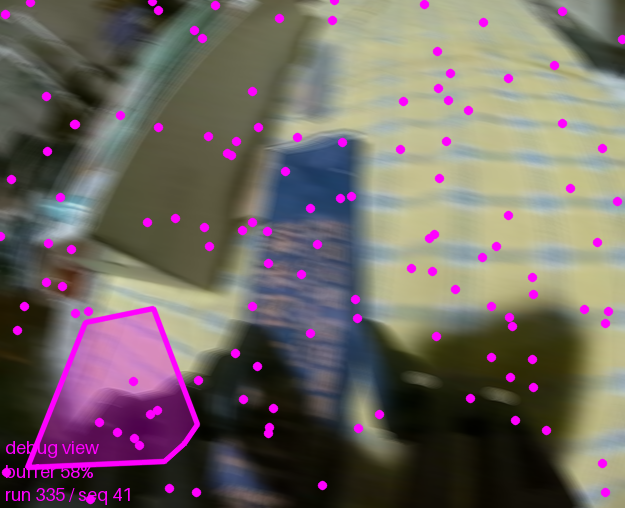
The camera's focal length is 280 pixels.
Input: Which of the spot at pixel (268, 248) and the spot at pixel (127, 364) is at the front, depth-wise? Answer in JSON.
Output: {"answer": "spot at pixel (268, 248)"}
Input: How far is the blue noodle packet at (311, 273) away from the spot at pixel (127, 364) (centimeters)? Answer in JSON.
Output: {"answer_cm": 21.1}
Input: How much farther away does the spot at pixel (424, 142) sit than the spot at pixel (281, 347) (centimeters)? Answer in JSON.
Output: {"answer_cm": 3.2}
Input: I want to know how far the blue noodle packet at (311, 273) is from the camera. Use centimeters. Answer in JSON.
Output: {"answer_cm": 12.8}
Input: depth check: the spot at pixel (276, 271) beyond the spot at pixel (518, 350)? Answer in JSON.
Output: {"answer": true}
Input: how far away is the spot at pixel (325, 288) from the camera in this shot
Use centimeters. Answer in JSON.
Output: {"answer_cm": 12.4}
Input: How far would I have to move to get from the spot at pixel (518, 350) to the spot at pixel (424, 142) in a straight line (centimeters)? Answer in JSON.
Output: {"answer_cm": 12.4}
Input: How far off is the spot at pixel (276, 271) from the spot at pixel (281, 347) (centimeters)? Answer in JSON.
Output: {"answer_cm": 3.7}
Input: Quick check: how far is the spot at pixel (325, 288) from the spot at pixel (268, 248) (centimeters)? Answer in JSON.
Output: {"answer_cm": 3.8}
